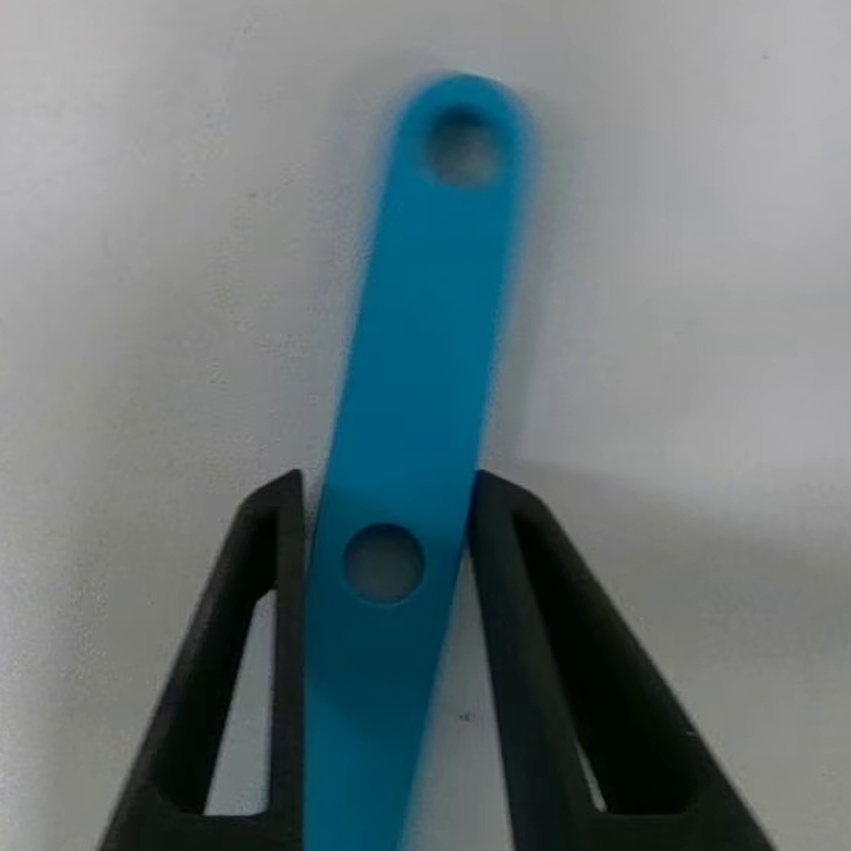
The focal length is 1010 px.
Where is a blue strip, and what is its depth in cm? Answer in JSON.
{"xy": [422, 374], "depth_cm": 12.0}
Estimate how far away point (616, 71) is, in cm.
12.9
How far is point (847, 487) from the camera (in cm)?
13.1
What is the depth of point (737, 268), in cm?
13.0
